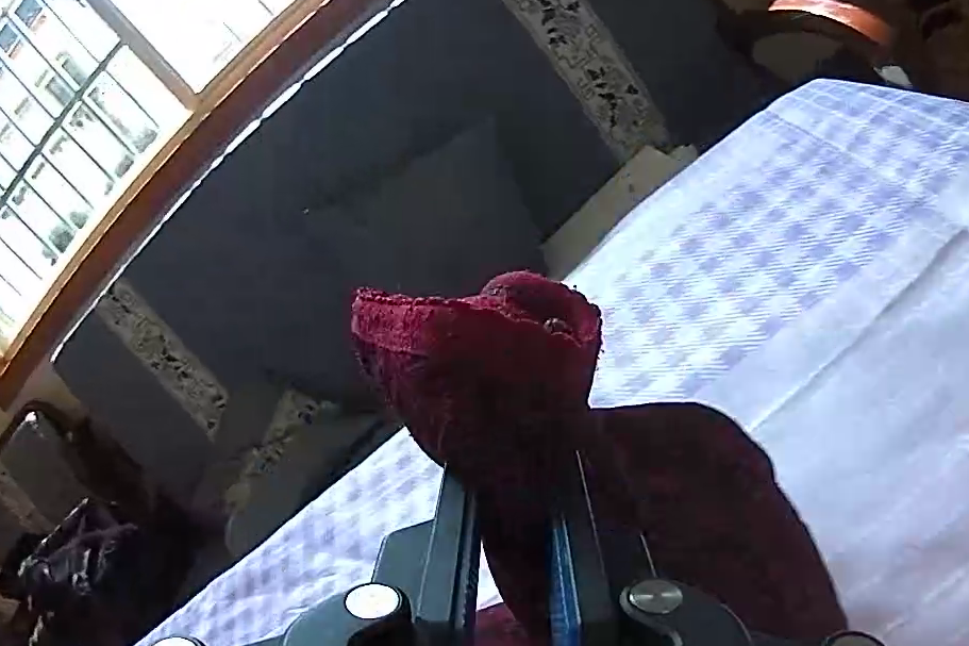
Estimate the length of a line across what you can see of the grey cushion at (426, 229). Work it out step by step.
True size ≈ 32.4 cm
Endpoints: (339, 266), (519, 192)
Size in the image = √((519 − 339)² + (266 − 192)²) = 195 px
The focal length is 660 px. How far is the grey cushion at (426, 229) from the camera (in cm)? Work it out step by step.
Distance = focal length × true size ÷ size in the image = 660 × 32.4 ÷ 195 = 109.7 cm
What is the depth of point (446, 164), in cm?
103.0
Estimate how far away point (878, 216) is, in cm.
31.6
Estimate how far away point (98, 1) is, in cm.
115.7
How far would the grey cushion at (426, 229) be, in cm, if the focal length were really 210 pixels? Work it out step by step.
Distance = focal length × true size ÷ size in the image = 210 × 32.4 ÷ 195 = 34.9 cm
